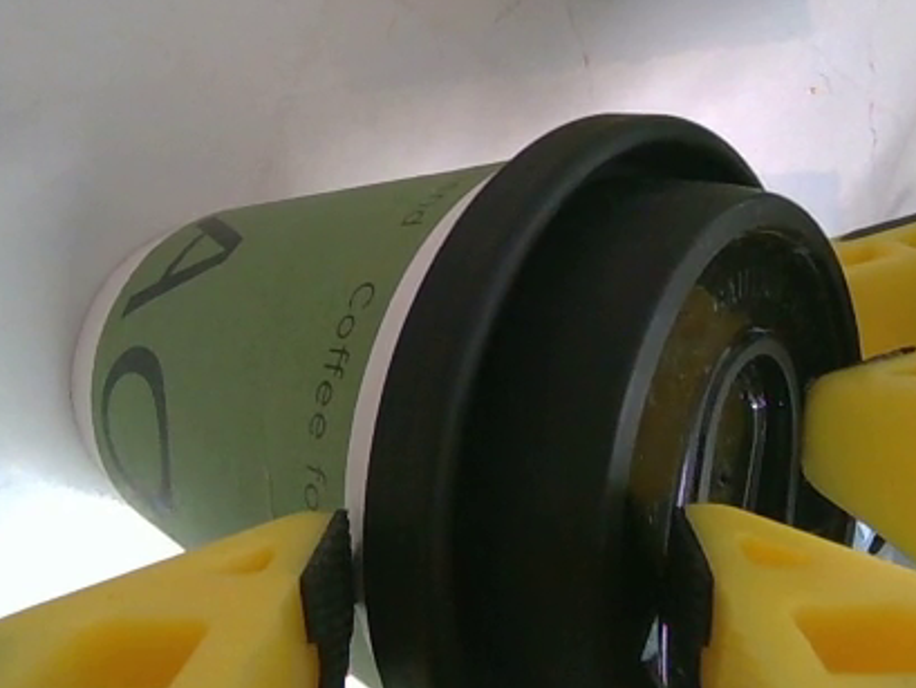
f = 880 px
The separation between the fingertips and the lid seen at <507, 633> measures 1.2 centimeters.
